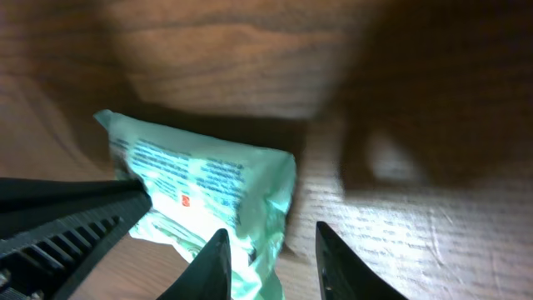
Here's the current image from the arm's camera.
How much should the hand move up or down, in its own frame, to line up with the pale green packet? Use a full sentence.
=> The TCP, moving up or down in the tool frame to center on the pale green packet, needs to go 17 mm up.
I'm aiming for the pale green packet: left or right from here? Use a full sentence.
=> To grasp the pale green packet, the jaws have to slide left.
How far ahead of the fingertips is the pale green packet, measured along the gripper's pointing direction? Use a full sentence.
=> Ignoring sideways offset, the pale green packet is ahead of the fingertips along the gripper's axis by 16 mm.
